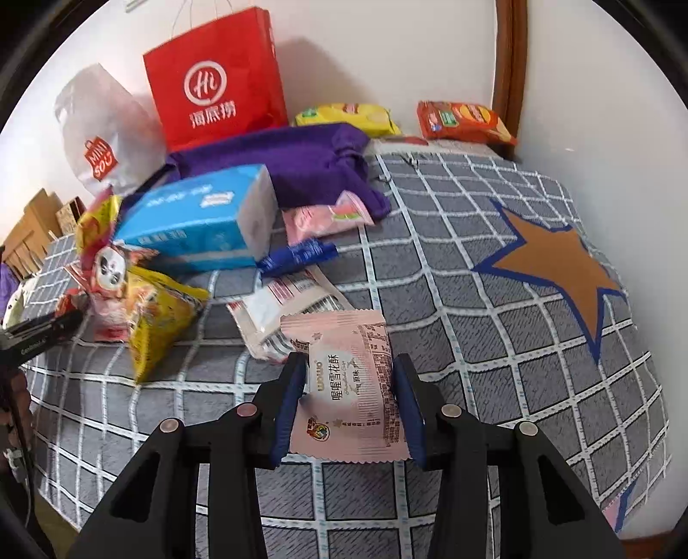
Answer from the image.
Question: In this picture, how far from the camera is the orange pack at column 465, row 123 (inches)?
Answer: 14.9 inches

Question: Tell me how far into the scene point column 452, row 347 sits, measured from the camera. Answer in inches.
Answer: 5.6 inches

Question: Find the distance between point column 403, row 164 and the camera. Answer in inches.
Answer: 11.9 inches

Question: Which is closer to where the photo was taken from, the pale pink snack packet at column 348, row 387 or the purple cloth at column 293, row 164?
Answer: the pale pink snack packet

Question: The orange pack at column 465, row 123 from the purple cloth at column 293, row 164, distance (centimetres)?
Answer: 32.3 centimetres

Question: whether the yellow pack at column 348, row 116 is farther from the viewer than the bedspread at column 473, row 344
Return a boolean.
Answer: true

